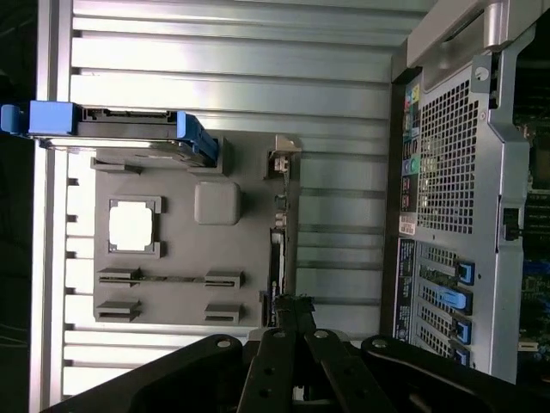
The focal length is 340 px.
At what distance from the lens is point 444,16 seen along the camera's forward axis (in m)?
0.248

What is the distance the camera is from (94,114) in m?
0.212

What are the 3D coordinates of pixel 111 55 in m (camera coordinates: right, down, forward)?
(-0.177, -0.169, 0.365)

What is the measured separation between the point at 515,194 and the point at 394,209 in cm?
15.4

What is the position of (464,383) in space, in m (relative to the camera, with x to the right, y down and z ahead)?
(0.046, 0.042, 0.082)

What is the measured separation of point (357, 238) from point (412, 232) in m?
0.065

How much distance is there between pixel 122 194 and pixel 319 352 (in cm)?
31.0

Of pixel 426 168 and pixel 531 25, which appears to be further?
pixel 426 168

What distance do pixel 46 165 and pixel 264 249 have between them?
0.253m

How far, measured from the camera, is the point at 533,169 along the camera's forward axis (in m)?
0.353

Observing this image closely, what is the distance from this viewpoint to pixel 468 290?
9.09 inches

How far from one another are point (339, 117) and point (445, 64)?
4.33 inches

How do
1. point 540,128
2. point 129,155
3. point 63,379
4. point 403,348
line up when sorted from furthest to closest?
point 63,379 → point 540,128 → point 129,155 → point 403,348

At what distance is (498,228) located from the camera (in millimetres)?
205

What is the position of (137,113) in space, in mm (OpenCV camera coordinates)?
(-86, -61, 212)

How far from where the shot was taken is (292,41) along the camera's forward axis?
365 mm

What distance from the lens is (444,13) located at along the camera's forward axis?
0.248 m

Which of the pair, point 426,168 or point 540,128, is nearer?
point 426,168

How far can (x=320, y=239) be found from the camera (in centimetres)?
37.2

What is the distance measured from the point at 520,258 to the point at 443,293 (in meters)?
0.061

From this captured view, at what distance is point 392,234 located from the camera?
35.6 centimetres

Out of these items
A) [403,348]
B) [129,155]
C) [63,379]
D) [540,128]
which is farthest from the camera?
[63,379]

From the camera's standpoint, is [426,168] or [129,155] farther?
[426,168]
